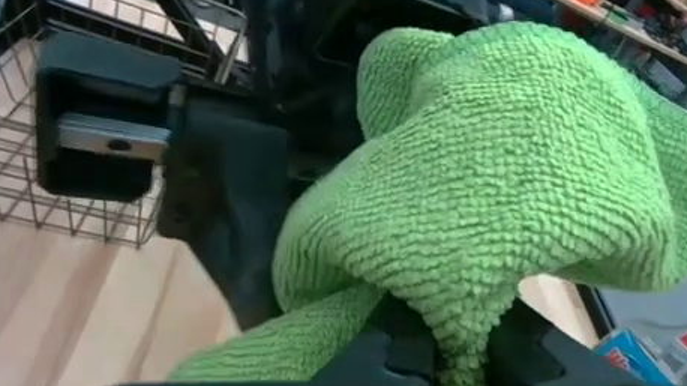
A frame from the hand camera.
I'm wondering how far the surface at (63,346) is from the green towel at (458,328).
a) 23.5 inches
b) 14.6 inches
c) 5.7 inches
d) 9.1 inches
b)
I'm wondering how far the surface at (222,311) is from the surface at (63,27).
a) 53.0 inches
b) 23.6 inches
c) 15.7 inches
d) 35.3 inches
c)
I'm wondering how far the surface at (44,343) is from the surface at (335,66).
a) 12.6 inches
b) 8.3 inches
a)
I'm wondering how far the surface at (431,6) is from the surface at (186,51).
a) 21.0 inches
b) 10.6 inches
a)
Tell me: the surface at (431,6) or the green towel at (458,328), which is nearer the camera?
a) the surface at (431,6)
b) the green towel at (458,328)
b)
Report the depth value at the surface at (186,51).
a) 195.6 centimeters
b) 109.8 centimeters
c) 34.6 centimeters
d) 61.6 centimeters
d)
